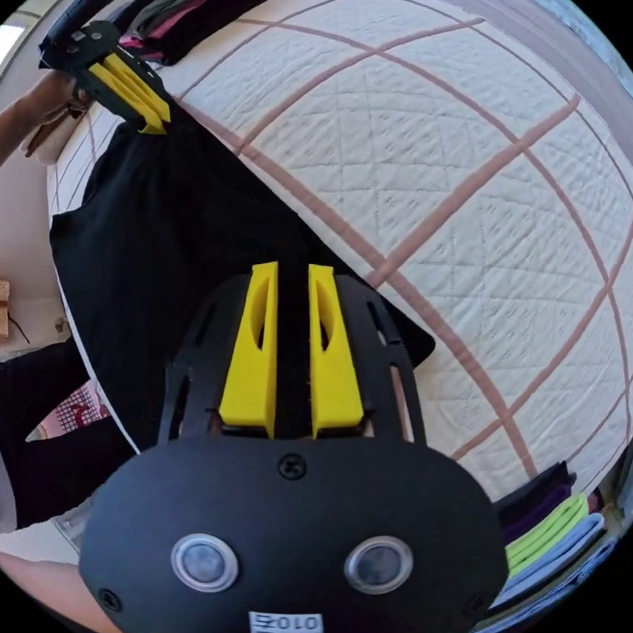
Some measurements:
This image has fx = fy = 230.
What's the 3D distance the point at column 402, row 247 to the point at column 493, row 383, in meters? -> ~0.131 m
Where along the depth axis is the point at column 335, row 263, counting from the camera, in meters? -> ~0.161 m
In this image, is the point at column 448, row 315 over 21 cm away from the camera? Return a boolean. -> False
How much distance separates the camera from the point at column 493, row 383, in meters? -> ~0.146 m
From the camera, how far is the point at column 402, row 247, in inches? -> ~5.9 in
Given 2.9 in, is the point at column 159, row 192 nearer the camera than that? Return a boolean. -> False
